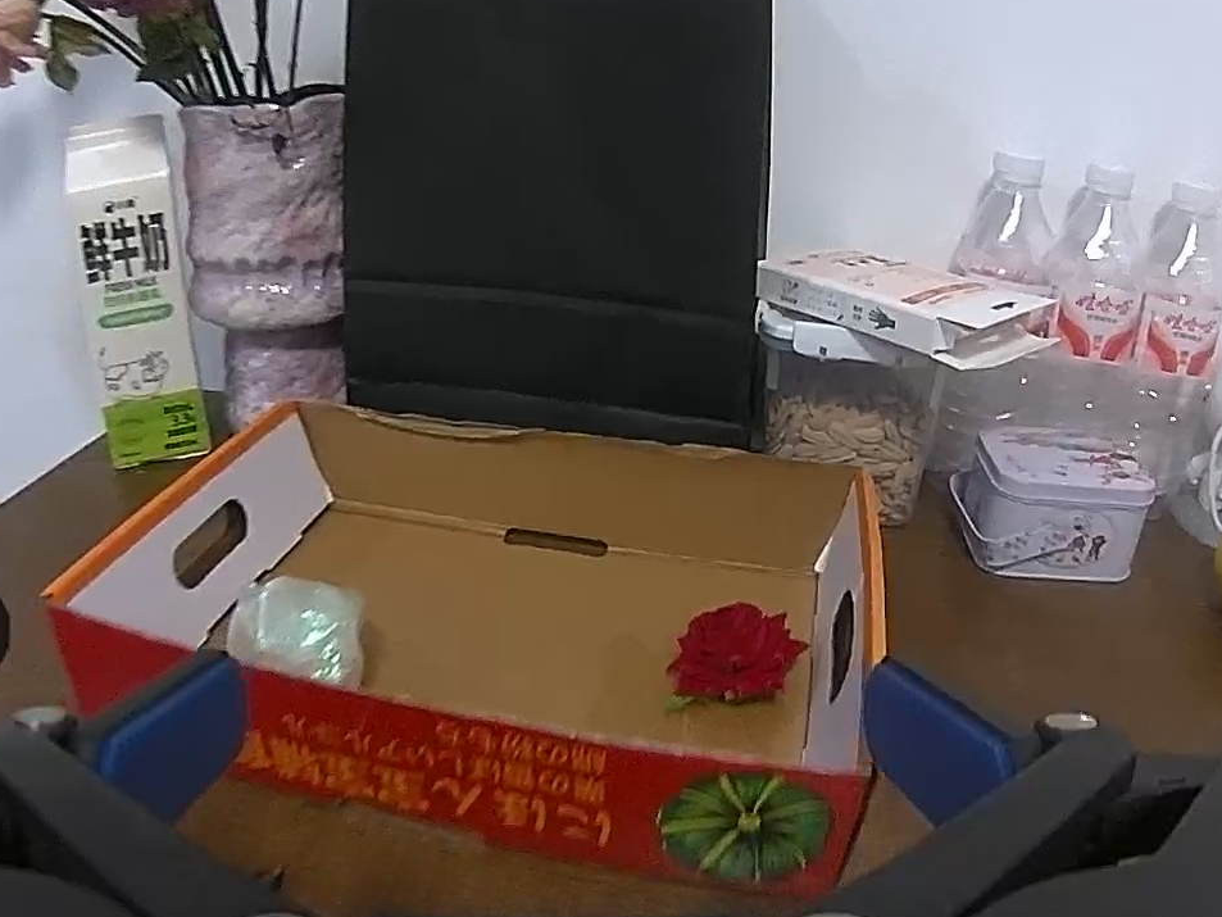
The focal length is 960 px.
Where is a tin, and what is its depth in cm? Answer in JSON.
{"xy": [1058, 525], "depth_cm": 49.3}
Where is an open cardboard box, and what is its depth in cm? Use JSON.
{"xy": [532, 775], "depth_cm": 31.5}
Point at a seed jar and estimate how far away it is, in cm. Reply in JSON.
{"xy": [846, 416], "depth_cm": 55.0}
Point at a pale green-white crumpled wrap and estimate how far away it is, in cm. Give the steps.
Pixel: (304, 630)
Endpoints: (234, 611), (362, 643)
Size in pixels = sqrt((362 - 234)**2 + (643 - 611)**2) = 132 px
Actual size ~ 5.7 cm
Depth = focal length * actual size / size in pixels = 960 * 5.7 / 132 = 41.5 cm
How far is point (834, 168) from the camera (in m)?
0.59
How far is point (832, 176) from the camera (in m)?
0.59
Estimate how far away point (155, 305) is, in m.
0.59
